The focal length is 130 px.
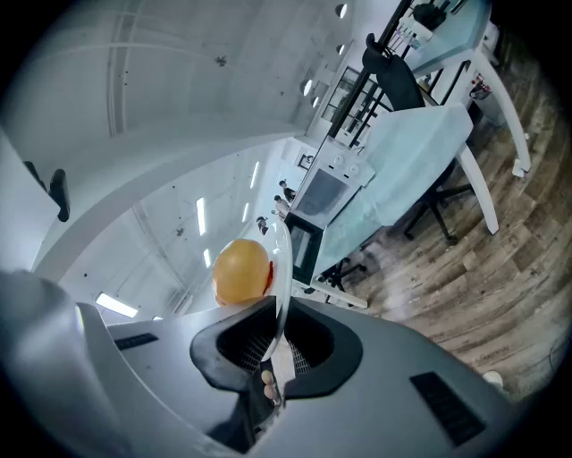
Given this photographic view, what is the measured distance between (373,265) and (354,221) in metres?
0.63

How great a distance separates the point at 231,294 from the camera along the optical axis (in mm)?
117

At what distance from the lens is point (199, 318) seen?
0.200 feet

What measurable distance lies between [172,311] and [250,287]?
14.182 feet

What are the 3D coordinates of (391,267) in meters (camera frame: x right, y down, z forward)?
(0.567, 0.214, 0.604)

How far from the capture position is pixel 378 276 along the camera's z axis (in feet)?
2.16

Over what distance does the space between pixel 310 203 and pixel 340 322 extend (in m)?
0.41

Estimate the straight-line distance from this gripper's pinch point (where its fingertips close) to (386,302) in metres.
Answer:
0.71

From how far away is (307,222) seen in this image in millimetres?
499

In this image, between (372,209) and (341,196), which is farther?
(341,196)

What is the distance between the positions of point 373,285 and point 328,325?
2.669 feet

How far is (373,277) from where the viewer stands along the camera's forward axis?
696 mm

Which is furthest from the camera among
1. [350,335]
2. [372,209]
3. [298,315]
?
[372,209]

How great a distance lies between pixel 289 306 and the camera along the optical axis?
0.10 meters

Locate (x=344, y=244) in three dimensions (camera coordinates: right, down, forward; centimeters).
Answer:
(16.2, 4.5, 35.4)

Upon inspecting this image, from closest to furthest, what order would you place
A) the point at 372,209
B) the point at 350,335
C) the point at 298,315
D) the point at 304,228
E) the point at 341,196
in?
1. the point at 350,335
2. the point at 298,315
3. the point at 372,209
4. the point at 341,196
5. the point at 304,228

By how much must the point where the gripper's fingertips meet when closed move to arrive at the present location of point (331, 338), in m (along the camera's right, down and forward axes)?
(0.030, 0.004, -0.050)

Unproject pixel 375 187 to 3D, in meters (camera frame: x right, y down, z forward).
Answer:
(0.212, -0.097, 0.277)

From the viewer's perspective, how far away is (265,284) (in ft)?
0.41

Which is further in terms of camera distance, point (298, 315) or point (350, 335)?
point (298, 315)

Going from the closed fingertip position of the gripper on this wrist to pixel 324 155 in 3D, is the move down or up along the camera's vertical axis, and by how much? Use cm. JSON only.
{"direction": "up", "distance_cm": 23.2}

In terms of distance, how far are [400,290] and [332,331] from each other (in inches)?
27.36

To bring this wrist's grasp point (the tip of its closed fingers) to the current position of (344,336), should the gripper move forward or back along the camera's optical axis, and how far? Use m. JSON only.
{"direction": "back", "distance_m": 0.053}

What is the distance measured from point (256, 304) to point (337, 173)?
0.36 metres

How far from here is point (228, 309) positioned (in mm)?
75

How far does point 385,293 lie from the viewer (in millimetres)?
550
